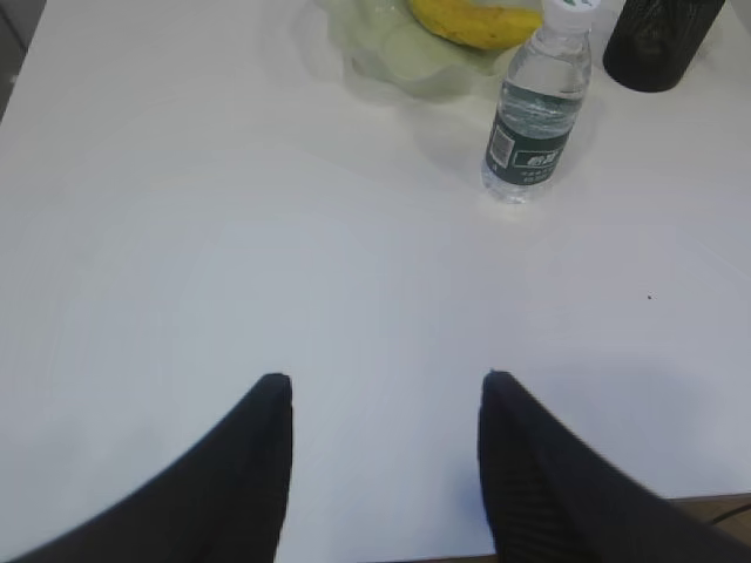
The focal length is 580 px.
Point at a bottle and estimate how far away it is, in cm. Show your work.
Pixel: (539, 110)
Edge pixels: (502, 81), (580, 110)
Span in pixels = √((580 − 502)² + (110 − 81)²) = 83 px
Real span ≈ 6.0 cm
Depth = focal length × real span / span in pixels = 580 × 6.0 / 83 = 41.9 cm
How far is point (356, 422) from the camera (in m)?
0.40
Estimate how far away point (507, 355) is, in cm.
42.6
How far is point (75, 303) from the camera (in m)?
0.45
